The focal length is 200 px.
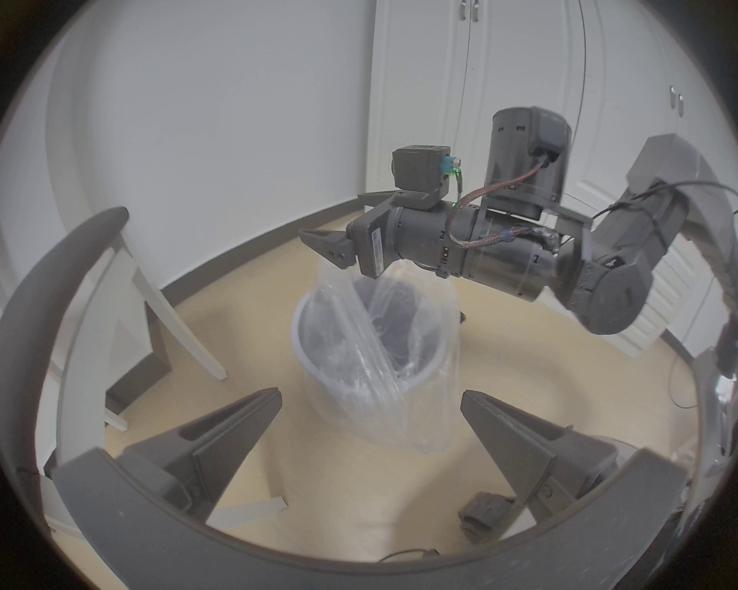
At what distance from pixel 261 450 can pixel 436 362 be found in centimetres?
39.9

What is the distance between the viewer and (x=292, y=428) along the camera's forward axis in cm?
36.2

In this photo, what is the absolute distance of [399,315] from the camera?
34.4 centimetres

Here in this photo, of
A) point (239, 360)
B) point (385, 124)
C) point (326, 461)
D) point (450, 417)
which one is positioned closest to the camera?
point (326, 461)

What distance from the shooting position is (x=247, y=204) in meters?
0.68

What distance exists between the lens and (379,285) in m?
0.37

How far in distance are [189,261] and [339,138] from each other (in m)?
0.91

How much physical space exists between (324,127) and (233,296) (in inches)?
33.89

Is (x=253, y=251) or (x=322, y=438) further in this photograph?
(x=253, y=251)

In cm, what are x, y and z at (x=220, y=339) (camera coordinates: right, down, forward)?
(-44.9, 13.3, 50.7)

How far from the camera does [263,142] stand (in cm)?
59.2

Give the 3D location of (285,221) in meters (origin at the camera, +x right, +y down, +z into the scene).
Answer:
(-0.402, -0.354, 0.871)

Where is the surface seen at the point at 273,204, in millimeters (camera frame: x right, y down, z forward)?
(-423, -402, 775)

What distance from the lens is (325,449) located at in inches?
13.27

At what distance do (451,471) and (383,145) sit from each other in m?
1.13

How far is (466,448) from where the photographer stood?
0.34 metres

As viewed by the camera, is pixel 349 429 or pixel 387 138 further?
pixel 387 138

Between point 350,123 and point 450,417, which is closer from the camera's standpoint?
point 450,417

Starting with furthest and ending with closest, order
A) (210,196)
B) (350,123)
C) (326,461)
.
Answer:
(350,123) → (210,196) → (326,461)

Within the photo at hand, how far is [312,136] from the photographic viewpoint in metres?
0.74

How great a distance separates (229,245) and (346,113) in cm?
86.9

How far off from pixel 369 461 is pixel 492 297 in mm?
699

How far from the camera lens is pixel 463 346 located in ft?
1.78
